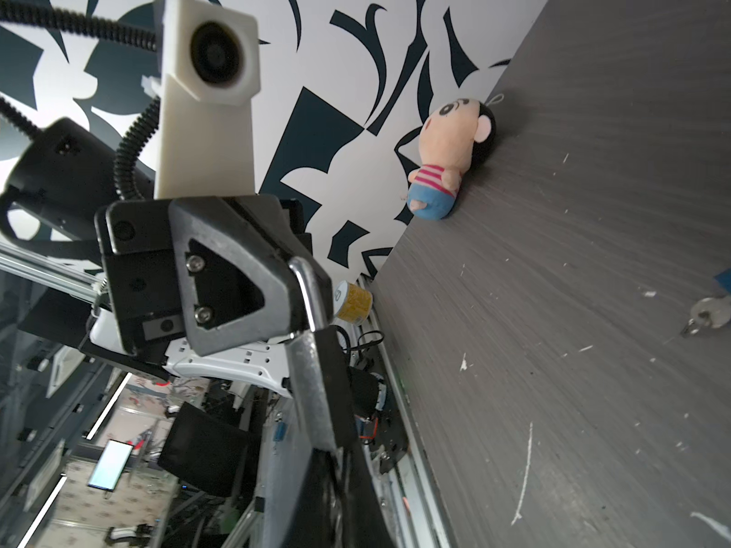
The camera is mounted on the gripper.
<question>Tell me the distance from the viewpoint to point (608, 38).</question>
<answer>38.5 cm</answer>
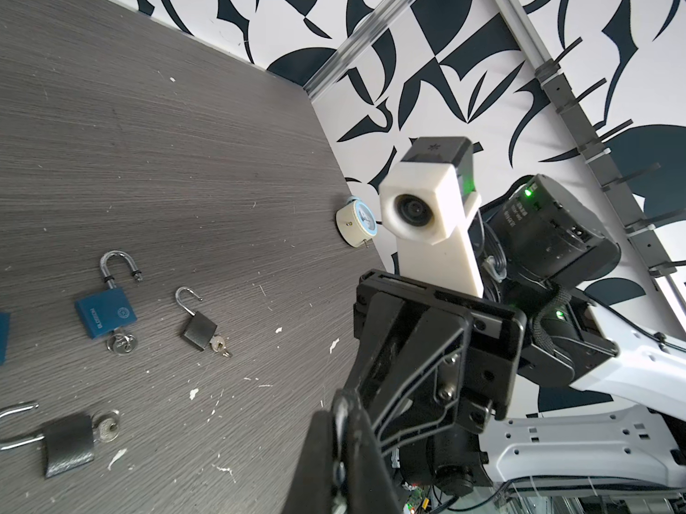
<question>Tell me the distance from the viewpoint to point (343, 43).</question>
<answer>78.1 cm</answer>
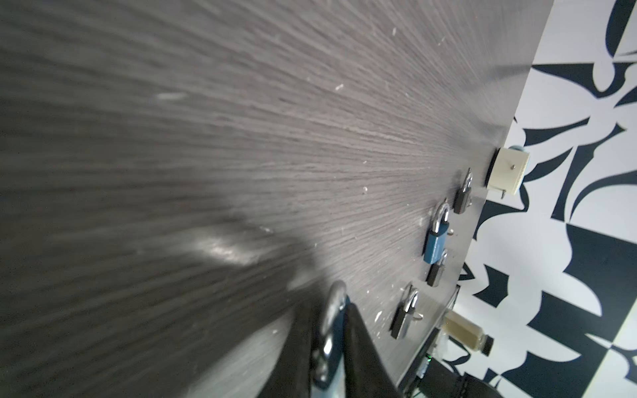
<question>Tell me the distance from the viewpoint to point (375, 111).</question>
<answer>10.8 cm</answer>
